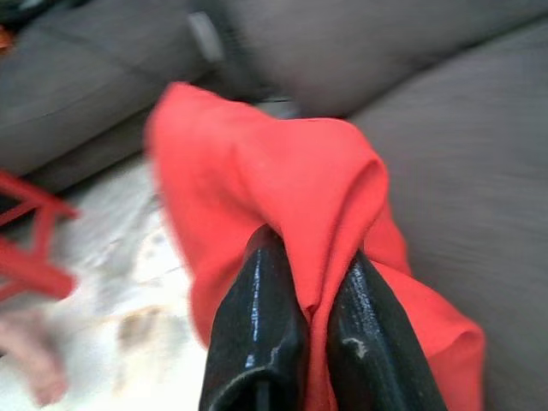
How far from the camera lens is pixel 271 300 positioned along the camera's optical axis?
61mm

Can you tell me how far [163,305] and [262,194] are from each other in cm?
86.3

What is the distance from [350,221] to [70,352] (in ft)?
3.422

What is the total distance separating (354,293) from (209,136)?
9.1cm

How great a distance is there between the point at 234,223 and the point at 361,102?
0.312m

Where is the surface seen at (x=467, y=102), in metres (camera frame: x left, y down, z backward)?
(-0.207, -0.109, -0.361)

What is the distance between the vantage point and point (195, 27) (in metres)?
0.672

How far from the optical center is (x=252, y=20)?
0.407 metres

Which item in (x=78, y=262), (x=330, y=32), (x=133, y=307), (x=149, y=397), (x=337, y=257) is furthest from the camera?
(x=78, y=262)

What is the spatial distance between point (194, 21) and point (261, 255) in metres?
0.713

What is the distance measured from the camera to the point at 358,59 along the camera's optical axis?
368 millimetres

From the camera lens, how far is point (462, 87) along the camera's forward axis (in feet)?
1.229

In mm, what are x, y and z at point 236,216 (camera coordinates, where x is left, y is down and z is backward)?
(13, 4, -122)

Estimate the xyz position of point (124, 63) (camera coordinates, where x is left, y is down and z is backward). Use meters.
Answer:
(0.372, -0.356, -0.858)

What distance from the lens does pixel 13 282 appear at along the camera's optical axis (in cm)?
88.3

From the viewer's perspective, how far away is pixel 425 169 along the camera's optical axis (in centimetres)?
33.6

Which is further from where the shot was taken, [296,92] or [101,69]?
[101,69]

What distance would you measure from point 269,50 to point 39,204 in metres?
0.947

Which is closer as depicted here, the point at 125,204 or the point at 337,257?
the point at 337,257

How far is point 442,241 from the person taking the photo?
0.294 meters

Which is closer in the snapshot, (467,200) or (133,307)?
(467,200)

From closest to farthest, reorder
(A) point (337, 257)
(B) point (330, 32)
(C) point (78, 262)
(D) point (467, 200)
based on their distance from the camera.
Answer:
(A) point (337, 257), (D) point (467, 200), (B) point (330, 32), (C) point (78, 262)

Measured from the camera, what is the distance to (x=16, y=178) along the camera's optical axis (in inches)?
39.33
